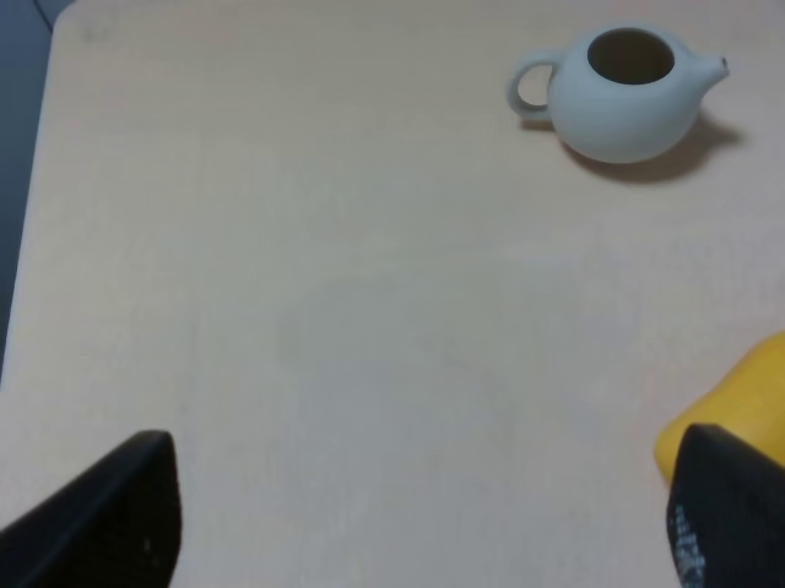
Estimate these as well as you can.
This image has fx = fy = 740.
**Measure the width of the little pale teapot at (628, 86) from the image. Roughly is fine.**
4 in.

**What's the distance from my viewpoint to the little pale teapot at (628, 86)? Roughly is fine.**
16 in.

